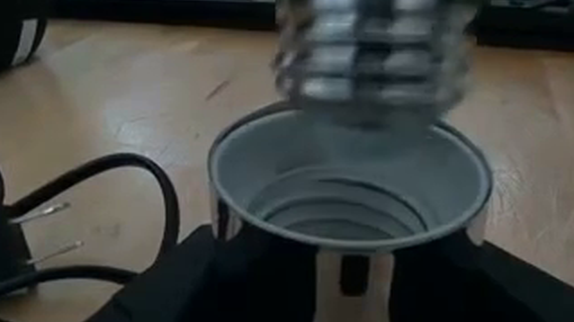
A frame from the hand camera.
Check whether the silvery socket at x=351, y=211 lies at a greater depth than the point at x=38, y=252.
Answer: No.
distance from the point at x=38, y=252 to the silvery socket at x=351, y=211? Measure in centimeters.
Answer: Roughly 14.5 cm.
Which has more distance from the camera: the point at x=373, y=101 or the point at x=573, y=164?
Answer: The point at x=573, y=164.
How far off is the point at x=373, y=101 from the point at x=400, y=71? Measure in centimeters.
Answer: Roughly 0.5 cm.
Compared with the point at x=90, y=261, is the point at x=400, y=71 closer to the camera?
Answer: Yes.
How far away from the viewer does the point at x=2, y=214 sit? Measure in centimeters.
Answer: Roughly 20.6 cm.
